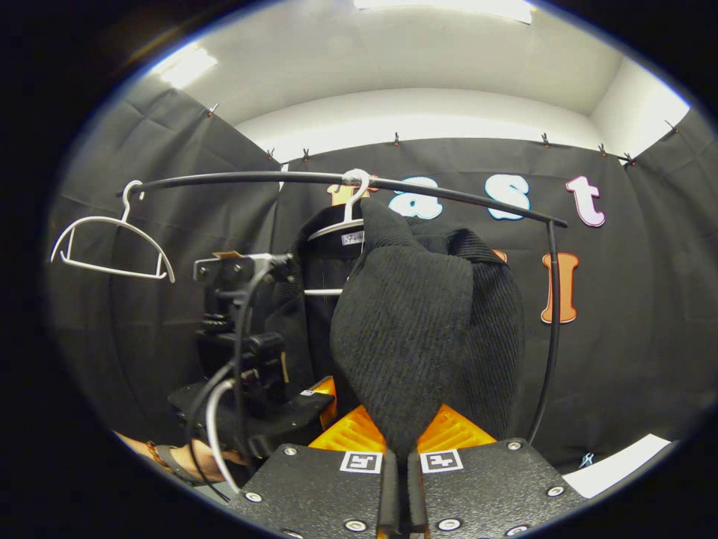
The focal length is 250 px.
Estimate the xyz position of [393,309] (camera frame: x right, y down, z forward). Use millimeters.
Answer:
(19, 26, 132)

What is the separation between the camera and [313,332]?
1.069 feet

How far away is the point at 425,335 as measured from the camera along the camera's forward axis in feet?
0.388

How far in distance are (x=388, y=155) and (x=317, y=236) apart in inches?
37.59

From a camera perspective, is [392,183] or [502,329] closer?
[502,329]

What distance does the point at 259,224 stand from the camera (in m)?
1.153

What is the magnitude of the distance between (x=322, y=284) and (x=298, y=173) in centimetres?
19.5

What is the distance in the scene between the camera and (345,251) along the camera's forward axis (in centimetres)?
33.4

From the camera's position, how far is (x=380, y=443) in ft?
0.255

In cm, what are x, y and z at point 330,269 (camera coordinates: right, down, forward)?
(-4.0, -0.1, 33.9)

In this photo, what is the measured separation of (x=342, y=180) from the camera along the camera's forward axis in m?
0.338

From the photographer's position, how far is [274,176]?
1.085ft

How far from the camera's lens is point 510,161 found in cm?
78.3

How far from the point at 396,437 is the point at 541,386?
32.95 inches

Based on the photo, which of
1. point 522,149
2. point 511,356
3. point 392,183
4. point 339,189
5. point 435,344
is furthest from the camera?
point 339,189

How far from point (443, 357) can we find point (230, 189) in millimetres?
1232

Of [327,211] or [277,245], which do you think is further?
[277,245]

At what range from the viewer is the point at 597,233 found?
0.560 meters

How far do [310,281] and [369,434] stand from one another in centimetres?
28.2

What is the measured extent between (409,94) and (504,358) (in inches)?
94.06

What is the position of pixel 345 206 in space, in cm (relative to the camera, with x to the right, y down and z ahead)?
(-2.0, -10.2, 33.1)

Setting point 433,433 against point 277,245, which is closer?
point 433,433

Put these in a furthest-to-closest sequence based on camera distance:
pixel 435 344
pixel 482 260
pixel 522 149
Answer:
pixel 522 149
pixel 482 260
pixel 435 344
